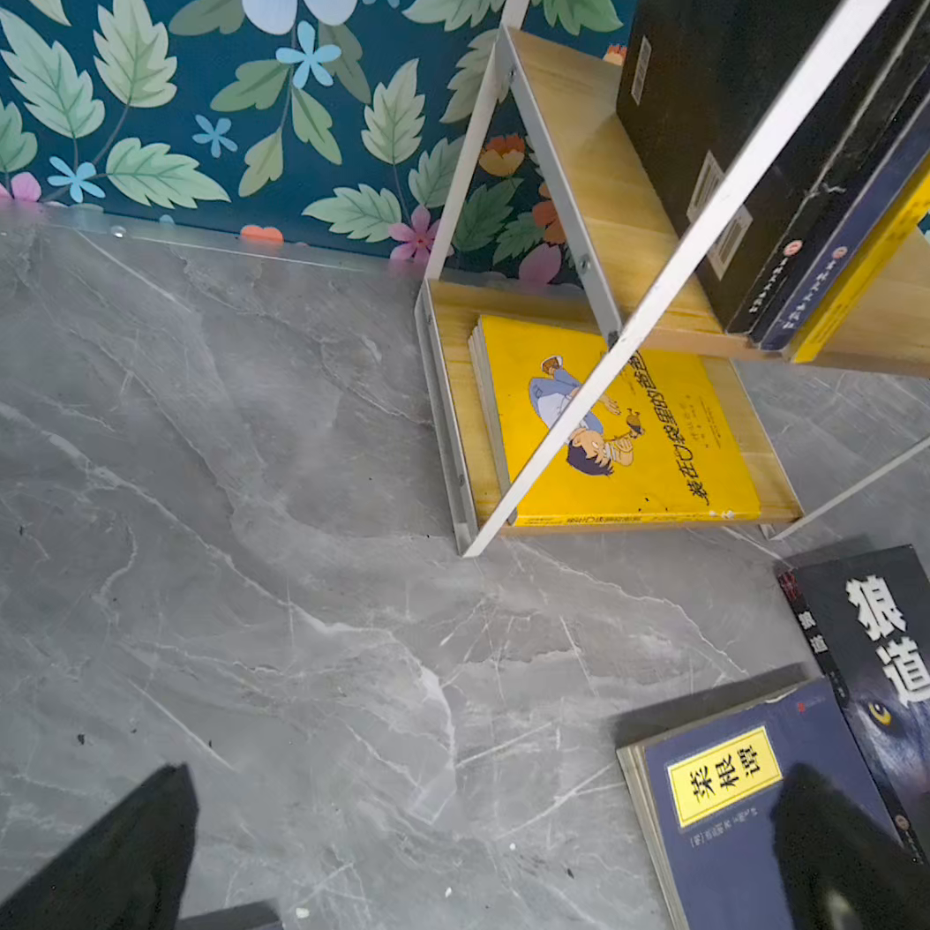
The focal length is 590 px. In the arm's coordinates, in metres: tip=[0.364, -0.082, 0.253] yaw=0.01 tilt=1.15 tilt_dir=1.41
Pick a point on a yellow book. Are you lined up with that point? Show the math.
Yellow book: pixel (648, 461)
Where the gripper would land if lowered straight down: (297, 902)
Gap right in the image ≈ 0.192 m
Gap up in the image ≈ 0.241 m
Image right, in the arm's axes = (cos(yaw), sin(yaw)) = (cos(0.01), sin(0.01)) = (1.000, 0.010)
Image up, in the arm's axes = (-sin(yaw), cos(yaw)) = (-0.010, 1.000)
Move = gap right · image right + gap up · image up = 0.192 · (1.000, 0.010) + 0.241 · (-0.010, 1.000) = (0.190, 0.243) m
New position = tip + move = (0.364, -0.082) + (0.190, 0.243) = (0.554, 0.161) m
Length of the move = √(0.190² + 0.243²) = 0.308 m
Lined up (within 0.02 m)? 0.308 ≥ 0.02, so no
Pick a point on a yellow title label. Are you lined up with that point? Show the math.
Yellow title label: pixel (731, 770)
Where the gripper would land if lowered straight down: (297, 902)
Gap right in the image ≈ 0.248 m
Gap up in the image ≈ 0.064 m
Image right, in the arm's axes = (cos(yaw), sin(yaw)) = (cos(0.01), sin(0.01)) = (1.000, 0.010)
Image up, in the arm's axes = (-sin(yaw), cos(yaw)) = (-0.010, 1.000)
Move = gap right · image right + gap up · image up = 0.248 · (1.000, 0.010) + 0.064 · (-0.010, 1.000) = (0.247, 0.066) m
New position = tip + move = (0.364, -0.082) + (0.247, 0.066) = (0.611, -0.016) m
Length of the move = √(0.247² + 0.066²) = 0.256 m
Lined up (within 0.02 m)? 0.256 ≥ 0.02, so no
